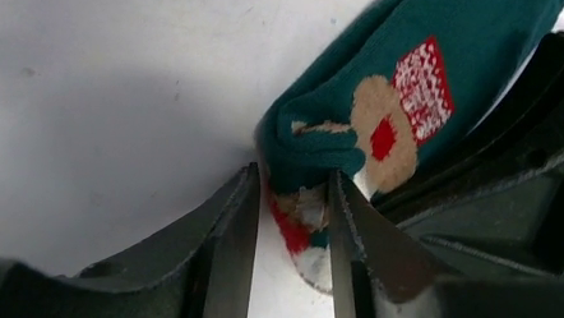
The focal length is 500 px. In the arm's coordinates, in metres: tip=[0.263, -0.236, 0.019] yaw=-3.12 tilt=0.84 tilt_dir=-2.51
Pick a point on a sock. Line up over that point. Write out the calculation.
Sock: at (425, 59)
Where the gripper would land: (287, 175)
Offset right in the image ~ 0.061 m
Offset up in the image ~ 0.024 m
Image right, in the arm's axes = (cos(yaw), sin(yaw)) = (cos(-3.12), sin(-3.12)) = (-1.000, -0.022)
Image up, in the arm's axes = (-sin(yaw), cos(yaw)) = (0.022, -1.000)
Move = offset right * image right + offset up * image up = 0.061 * (-1.000, -0.022) + 0.024 * (0.022, -1.000) = (-0.060, -0.025) m
Goal = tip + move = (0.263, -0.236) + (-0.060, -0.025) = (0.203, -0.261) m
Length of the move = sqrt((-0.060)**2 + (-0.025)**2) = 0.065 m
Lined up already (within 0.02 m)? 0.065 >= 0.02, so no
